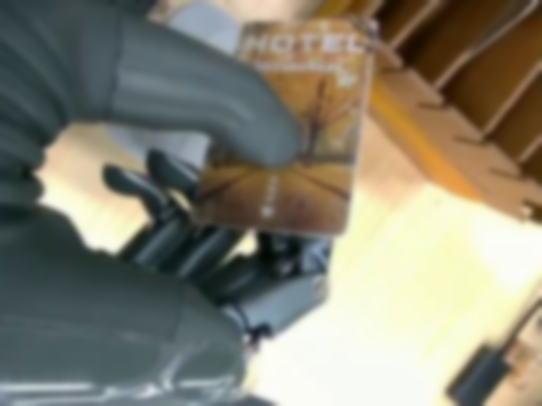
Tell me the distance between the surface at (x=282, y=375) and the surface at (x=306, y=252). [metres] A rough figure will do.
0.20
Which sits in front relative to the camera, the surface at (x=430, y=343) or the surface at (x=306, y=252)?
surface at (x=306, y=252)
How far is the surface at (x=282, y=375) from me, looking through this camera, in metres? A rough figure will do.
0.29
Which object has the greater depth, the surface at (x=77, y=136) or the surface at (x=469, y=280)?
surface at (x=469, y=280)
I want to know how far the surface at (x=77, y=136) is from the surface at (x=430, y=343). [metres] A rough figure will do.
0.34
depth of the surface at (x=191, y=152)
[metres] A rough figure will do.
0.20
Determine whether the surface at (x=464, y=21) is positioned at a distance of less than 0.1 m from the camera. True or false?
false
